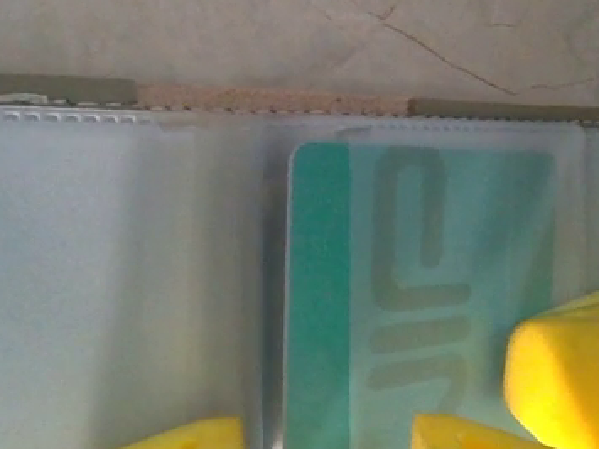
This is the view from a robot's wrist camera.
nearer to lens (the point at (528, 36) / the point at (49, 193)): the point at (49, 193)
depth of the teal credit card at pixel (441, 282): 0.10 meters
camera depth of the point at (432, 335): 0.10 meters
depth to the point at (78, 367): 0.09 meters
